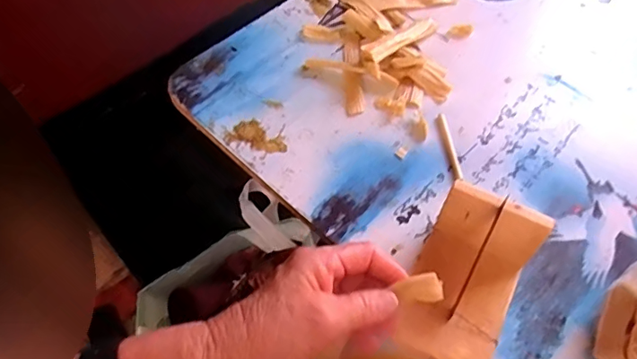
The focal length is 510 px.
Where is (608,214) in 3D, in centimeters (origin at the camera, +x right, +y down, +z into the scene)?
(25.0, 3.0, 44.1)

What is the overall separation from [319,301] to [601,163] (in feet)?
1.04

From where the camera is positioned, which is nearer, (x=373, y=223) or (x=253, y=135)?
(x=373, y=223)

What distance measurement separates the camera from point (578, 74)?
0.53 m

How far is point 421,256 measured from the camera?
0.41 metres

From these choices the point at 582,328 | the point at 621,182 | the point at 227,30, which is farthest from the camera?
the point at 227,30

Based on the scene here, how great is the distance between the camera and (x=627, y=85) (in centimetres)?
51.9

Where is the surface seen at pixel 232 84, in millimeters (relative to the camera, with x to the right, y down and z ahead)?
(-85, -94, 508)

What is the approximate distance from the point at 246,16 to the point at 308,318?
0.36 m

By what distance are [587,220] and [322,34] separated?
0.31m

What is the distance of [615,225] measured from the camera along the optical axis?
435 millimetres

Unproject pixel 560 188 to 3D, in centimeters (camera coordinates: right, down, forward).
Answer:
(21.4, 0.8, 45.5)

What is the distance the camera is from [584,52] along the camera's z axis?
1.783ft

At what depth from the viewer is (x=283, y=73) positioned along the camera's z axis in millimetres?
519

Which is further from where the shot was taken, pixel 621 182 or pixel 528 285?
pixel 621 182

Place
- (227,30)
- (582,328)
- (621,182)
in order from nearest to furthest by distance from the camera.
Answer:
(582,328) → (621,182) → (227,30)

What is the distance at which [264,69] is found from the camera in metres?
0.52

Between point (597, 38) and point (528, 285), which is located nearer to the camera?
point (528, 285)

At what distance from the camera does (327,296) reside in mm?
311

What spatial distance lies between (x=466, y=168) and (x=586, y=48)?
0.717 feet

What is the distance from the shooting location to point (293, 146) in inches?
18.51

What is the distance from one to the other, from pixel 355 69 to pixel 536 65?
18.9 centimetres

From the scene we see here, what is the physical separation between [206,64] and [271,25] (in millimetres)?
87
